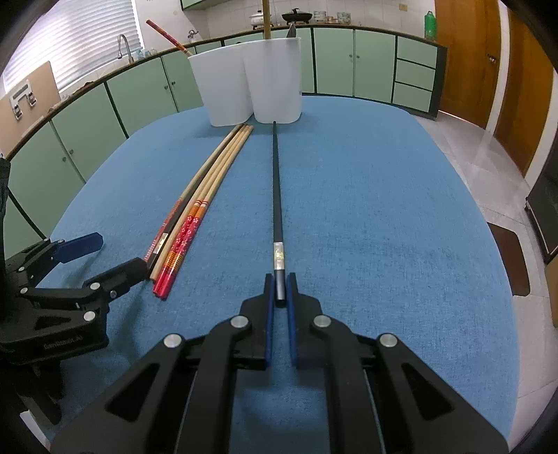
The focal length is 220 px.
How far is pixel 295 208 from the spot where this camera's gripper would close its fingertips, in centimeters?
6.4

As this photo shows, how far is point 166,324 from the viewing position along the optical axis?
0.113 metres

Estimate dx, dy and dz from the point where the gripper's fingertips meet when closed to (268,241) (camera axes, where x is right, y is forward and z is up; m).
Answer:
(-0.009, 0.018, 0.027)

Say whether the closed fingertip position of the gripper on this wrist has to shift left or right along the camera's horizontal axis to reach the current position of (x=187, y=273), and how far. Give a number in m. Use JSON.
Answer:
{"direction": "left", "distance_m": 0.065}

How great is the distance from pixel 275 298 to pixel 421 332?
91 mm

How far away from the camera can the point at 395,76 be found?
51.52 inches

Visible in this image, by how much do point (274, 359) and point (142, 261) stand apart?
10.9 centimetres

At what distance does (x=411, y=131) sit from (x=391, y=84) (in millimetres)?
1799

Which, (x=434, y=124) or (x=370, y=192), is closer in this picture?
(x=370, y=192)

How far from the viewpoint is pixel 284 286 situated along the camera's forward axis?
12.2 cm

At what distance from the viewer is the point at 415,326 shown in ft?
0.317

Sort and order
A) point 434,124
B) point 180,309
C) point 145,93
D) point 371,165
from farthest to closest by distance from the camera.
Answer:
point 434,124 > point 145,93 > point 371,165 > point 180,309

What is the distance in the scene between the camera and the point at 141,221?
0.176 m

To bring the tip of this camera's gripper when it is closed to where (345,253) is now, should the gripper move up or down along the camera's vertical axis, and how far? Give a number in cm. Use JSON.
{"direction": "up", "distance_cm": 2.0}

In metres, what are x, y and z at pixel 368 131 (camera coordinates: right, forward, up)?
(0.115, 0.240, 0.125)

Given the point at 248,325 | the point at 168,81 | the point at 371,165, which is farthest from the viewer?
the point at 168,81

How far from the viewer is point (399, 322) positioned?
10.1cm

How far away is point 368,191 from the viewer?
0.553 feet

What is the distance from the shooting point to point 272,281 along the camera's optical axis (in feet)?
0.386

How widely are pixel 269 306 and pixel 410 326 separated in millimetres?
83

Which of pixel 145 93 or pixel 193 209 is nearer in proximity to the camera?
pixel 193 209

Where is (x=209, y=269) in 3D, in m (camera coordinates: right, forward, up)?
(-0.048, 0.137, -0.028)

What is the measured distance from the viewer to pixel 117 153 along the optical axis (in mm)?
316

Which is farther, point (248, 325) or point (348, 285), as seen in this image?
point (348, 285)

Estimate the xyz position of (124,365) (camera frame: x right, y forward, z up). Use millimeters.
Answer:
(-104, 92, -92)

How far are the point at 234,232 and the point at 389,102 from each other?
208.6cm

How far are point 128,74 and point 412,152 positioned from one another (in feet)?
5.364
